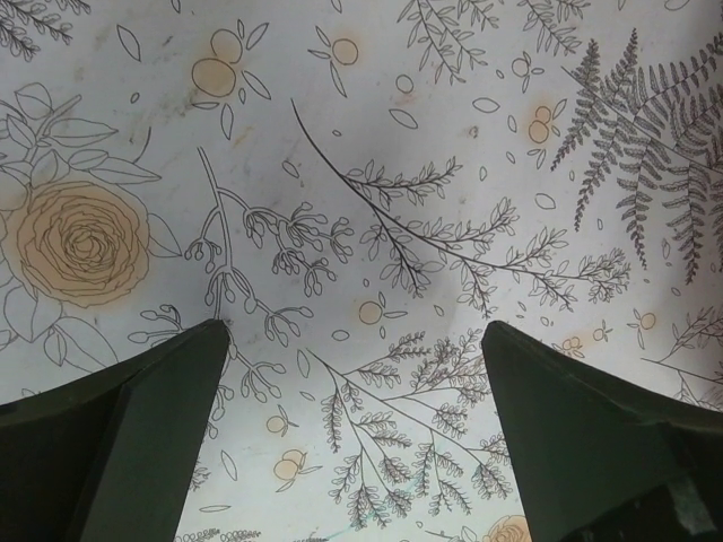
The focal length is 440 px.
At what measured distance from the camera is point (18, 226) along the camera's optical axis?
0.129m

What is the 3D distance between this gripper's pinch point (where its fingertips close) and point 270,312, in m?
0.030

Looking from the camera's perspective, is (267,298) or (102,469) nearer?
(102,469)

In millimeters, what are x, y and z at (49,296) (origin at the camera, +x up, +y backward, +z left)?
(-6, -135, 98)

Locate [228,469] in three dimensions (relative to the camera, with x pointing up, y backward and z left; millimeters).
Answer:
(-72, -164, 51)

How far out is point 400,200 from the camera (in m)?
0.158

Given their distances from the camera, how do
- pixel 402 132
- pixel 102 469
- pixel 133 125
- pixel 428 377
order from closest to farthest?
1. pixel 102 469
2. pixel 133 125
3. pixel 402 132
4. pixel 428 377

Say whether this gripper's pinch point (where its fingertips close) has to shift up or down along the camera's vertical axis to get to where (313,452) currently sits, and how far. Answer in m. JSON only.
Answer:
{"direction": "down", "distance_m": 0.050}

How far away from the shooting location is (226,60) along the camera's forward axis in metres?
0.133

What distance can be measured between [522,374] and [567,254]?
0.276 feet

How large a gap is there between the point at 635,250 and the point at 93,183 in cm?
21.0

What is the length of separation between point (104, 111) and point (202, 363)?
0.080m

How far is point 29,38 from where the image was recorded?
0.392ft

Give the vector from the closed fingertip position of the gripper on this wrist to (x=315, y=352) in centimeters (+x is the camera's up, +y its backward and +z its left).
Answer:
(-0.9, -1.3, 1.4)

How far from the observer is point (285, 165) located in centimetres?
14.5

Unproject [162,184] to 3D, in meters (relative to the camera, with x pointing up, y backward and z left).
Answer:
(0.029, -0.136, 0.063)

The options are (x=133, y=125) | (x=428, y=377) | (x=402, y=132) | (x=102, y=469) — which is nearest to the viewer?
(x=102, y=469)

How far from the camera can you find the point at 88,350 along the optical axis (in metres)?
0.141

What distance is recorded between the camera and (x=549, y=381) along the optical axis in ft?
0.331

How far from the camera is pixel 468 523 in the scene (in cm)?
20.1

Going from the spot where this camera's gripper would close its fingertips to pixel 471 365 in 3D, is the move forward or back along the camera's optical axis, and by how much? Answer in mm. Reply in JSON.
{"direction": "forward", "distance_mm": 32}

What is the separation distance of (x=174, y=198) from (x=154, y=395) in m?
0.065

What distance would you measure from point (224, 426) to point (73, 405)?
87mm

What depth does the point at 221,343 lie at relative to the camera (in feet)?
0.490

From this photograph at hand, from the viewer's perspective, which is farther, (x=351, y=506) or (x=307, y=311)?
(x=351, y=506)

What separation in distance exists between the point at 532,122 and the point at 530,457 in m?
0.119
